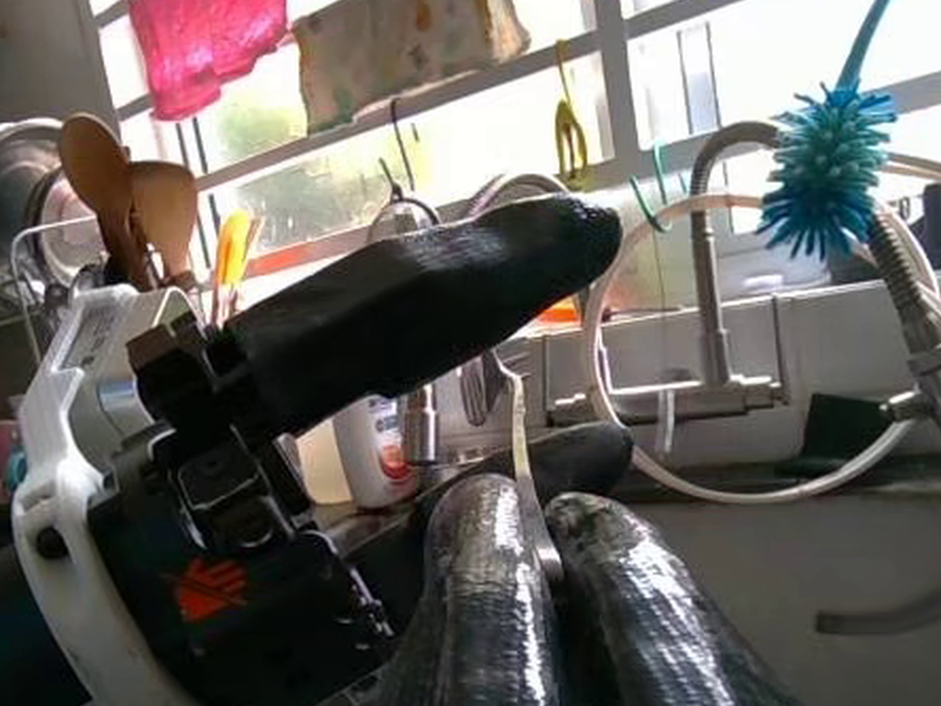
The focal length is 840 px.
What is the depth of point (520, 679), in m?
0.062
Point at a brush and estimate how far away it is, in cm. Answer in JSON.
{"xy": [833, 138], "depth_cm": 43.0}
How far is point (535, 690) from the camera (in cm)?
6.2
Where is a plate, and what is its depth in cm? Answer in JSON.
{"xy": [9, 170], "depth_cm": 83.3}
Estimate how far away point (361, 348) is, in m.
0.147
